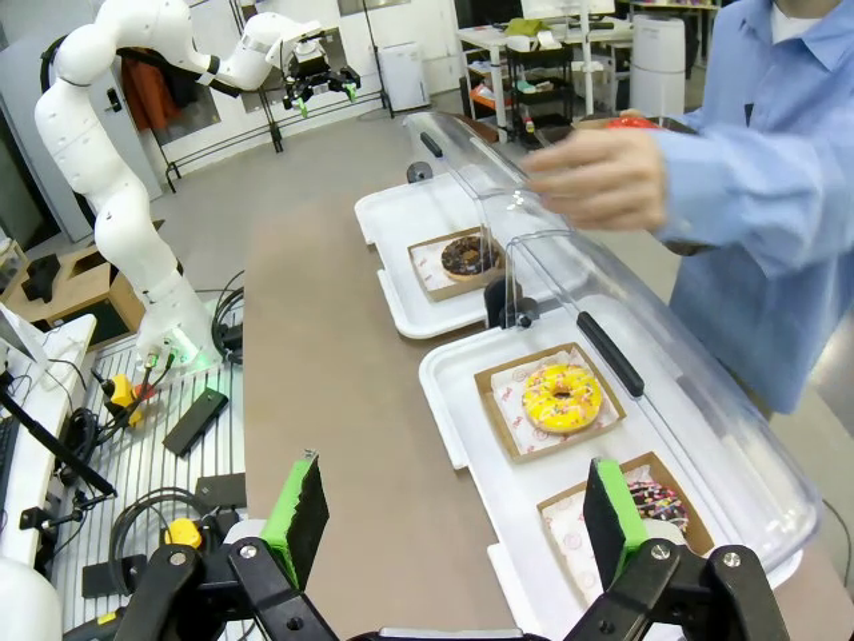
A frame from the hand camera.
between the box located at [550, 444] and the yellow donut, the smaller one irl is the yellow donut.
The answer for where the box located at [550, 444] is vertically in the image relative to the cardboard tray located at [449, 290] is down.
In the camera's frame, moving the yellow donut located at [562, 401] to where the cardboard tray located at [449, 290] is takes 123 millimeters left, 141 millimeters up and 184 millimeters forward.
